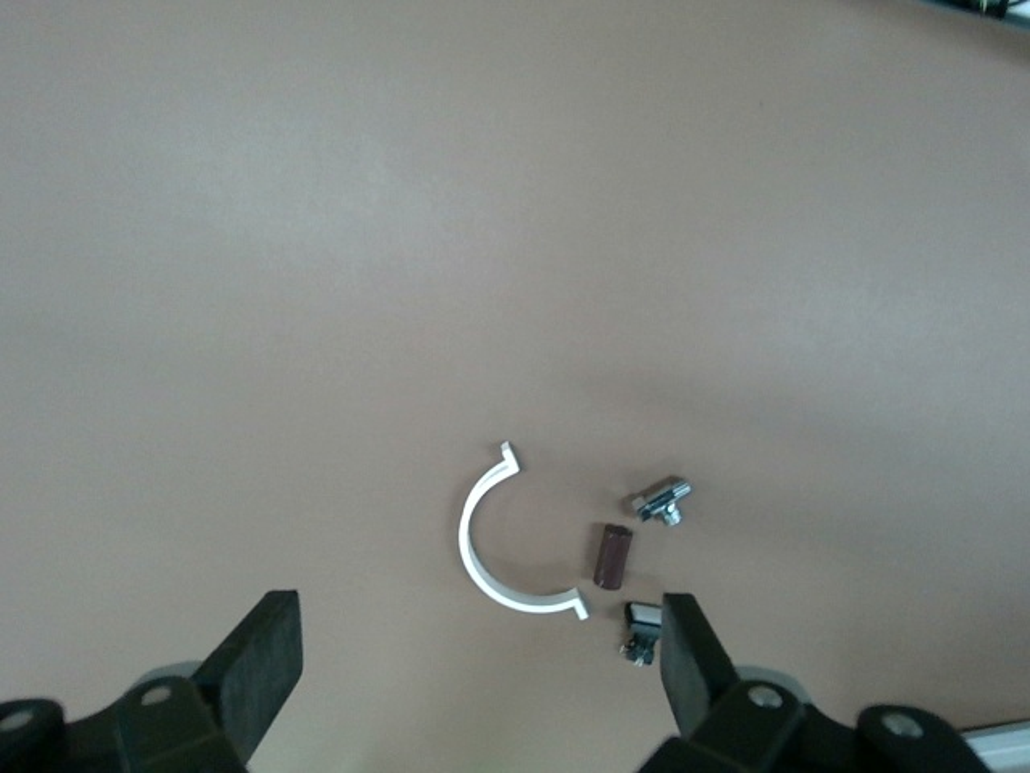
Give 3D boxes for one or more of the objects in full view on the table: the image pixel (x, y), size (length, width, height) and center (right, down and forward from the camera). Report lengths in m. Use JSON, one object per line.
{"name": "silver metal fitting", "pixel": [660, 500], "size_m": [0.050, 0.050, 0.020], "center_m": [0.148, 0.112, 0.630]}
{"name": "white curved plastic part", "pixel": [493, 588], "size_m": [0.197, 0.095, 0.023], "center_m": [-0.007, 0.161, 0.637]}

